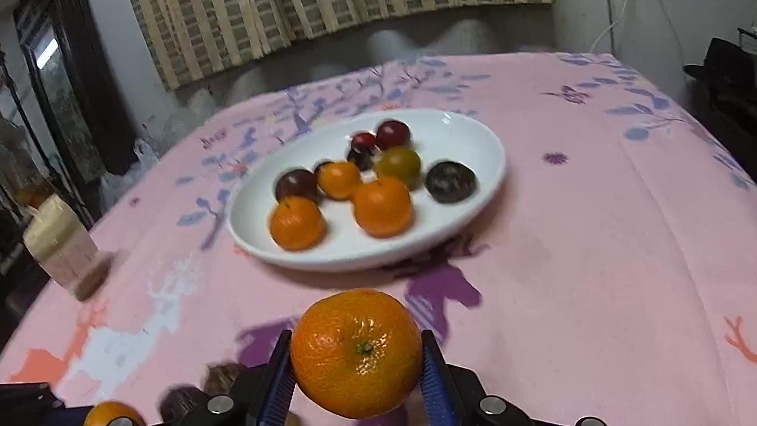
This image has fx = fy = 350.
Prompt: Split the photo with one vertical cut so the dark plum and the orange mandarin at (356, 352) land in different parts: is the orange mandarin at (356, 352) in the right or left part?
Response: Right

Prompt: If someone pokes the right side of the dark plum from the camera's perspective, does it slide farther or closer with respect to the orange mandarin at (356, 352)?
Response: Farther

